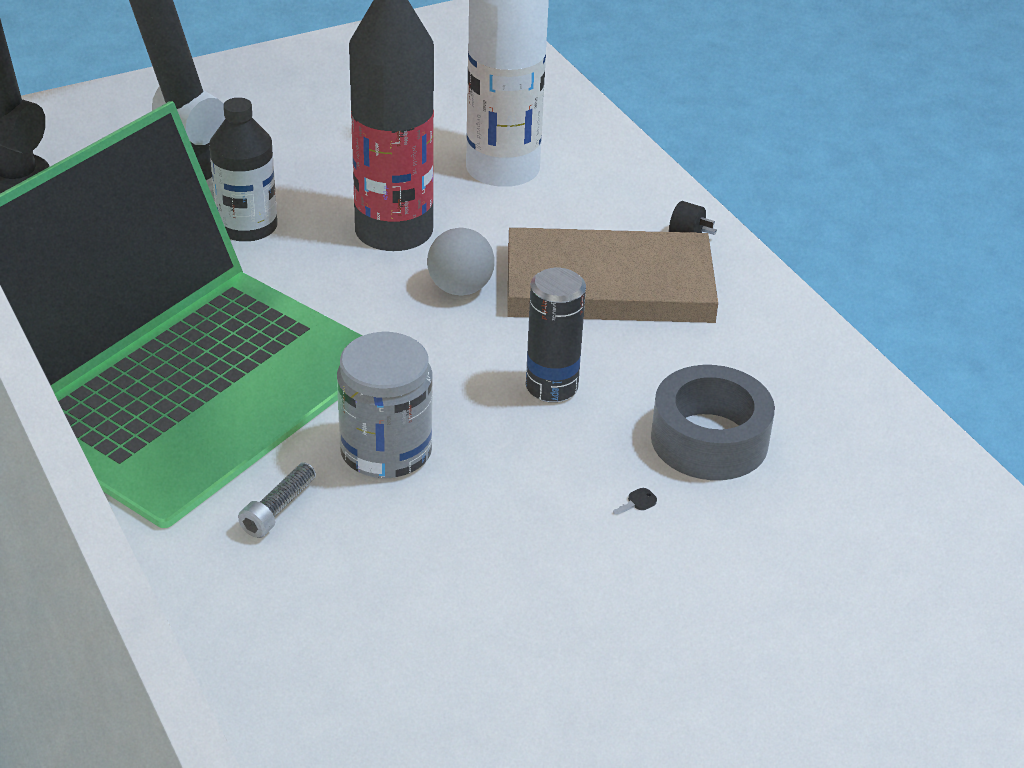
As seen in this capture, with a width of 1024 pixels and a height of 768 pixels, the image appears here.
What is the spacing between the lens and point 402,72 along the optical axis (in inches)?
68.72

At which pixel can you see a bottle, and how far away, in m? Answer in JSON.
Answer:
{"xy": [243, 174], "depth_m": 1.836}

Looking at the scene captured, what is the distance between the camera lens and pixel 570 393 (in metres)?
1.699

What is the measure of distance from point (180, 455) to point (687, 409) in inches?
19.42

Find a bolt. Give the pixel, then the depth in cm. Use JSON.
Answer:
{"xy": [274, 502], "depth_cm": 155.1}

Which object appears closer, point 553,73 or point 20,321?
point 20,321

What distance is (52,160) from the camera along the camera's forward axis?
2.004 meters

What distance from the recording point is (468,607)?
4.894 feet

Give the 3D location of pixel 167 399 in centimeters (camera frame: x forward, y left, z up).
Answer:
(167.0, 33.7, -1.5)

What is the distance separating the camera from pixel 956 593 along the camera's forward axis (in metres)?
1.523

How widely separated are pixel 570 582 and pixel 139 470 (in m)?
0.417

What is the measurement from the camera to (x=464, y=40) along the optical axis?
7.389 ft

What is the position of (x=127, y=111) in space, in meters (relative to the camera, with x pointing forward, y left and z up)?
(2.091, 0.471, 0.334)

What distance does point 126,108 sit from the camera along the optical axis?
209.6 centimetres

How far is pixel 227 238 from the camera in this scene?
181.5cm

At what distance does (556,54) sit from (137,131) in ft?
2.274

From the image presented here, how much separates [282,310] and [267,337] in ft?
0.157

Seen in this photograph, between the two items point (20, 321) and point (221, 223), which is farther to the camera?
point (221, 223)

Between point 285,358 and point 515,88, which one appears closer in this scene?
point 285,358
